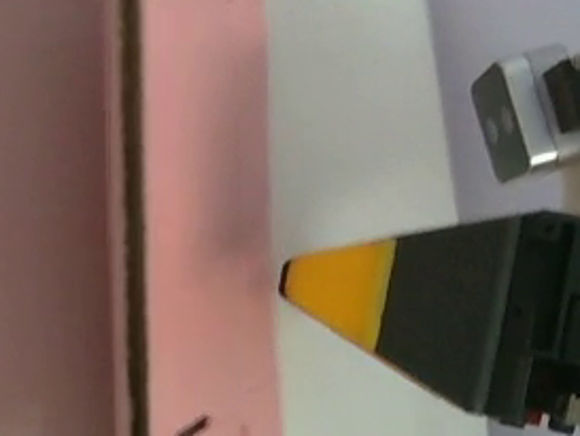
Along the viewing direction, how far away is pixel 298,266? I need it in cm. 25.8
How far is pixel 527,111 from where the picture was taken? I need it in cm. 28.6
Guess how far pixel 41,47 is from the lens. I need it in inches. 9.1
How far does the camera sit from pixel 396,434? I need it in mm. 489
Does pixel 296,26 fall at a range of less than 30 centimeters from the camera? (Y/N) N
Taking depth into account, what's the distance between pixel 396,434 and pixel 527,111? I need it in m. 0.257
